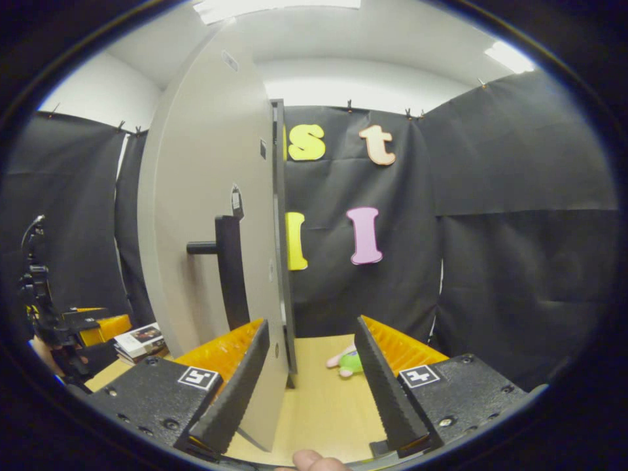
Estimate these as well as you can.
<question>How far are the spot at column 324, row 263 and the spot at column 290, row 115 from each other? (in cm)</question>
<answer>86.9</answer>
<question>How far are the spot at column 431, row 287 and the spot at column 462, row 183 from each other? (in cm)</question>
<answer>59.5</answer>
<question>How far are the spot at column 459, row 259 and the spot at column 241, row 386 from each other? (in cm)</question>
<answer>101.3</answer>
